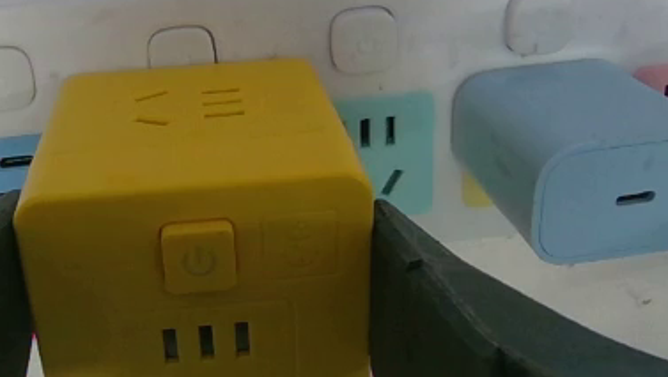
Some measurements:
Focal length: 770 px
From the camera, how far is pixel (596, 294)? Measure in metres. 0.270 m, roughly.
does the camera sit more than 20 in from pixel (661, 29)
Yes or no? no
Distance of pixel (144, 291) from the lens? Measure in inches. Pixel (144, 291) sits about 5.1 in away.
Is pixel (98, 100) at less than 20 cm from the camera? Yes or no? yes
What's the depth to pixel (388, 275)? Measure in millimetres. Close to 123 mm.
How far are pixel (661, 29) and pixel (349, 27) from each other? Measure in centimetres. Roughly 7.6 cm.
